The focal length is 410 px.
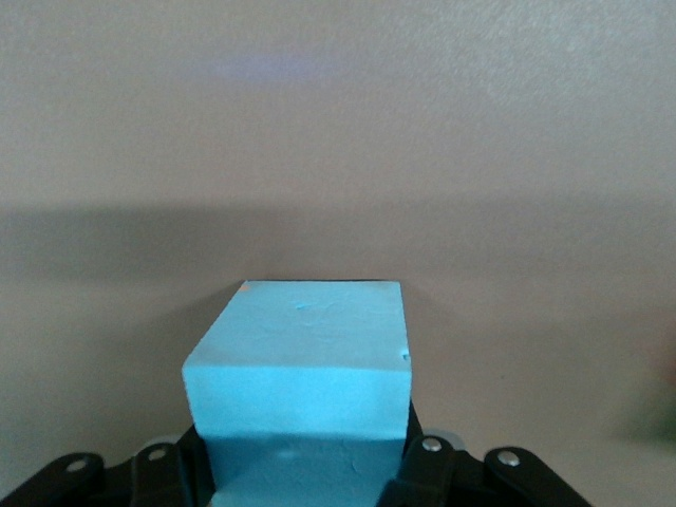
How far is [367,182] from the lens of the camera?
0.154 meters

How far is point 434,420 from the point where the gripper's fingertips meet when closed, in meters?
0.060

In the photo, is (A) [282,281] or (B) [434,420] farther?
(B) [434,420]

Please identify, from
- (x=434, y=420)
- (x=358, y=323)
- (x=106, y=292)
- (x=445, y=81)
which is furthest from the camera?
(x=434, y=420)

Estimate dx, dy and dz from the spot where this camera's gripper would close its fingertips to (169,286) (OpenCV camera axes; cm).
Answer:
(-5.9, -4.7, 0.2)

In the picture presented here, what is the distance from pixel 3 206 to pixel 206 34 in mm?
102

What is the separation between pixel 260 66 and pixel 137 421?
0.162 meters

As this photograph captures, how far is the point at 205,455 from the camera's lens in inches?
4.67

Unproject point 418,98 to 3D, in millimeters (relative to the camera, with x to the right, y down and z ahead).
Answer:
(28, -56, 146)

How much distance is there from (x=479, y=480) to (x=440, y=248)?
8.4cm

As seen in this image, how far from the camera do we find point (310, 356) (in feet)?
0.352

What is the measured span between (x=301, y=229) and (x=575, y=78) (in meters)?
0.113

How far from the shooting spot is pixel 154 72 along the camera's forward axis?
0.465 ft

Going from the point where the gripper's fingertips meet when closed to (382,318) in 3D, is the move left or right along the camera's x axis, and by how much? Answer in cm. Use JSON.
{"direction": "right", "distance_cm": 2.4}

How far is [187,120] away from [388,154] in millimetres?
74

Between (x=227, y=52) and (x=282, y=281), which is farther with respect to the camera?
(x=282, y=281)

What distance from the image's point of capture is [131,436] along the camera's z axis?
0.615 feet

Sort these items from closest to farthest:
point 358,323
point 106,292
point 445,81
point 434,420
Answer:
1. point 358,323
2. point 445,81
3. point 106,292
4. point 434,420

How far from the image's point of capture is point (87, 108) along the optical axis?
145 millimetres

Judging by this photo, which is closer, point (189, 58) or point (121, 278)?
point (189, 58)

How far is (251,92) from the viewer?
0.145 m

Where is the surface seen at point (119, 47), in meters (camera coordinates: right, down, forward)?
(-0.076, -0.072, 0.139)

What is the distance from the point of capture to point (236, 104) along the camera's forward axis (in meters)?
0.146

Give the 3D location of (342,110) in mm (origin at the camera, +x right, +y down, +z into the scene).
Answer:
(1, -52, 147)

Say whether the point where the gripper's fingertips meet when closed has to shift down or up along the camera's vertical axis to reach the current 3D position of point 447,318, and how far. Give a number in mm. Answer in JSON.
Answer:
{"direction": "up", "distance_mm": 33}

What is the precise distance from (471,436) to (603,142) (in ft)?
0.451

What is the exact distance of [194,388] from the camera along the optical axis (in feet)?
0.350
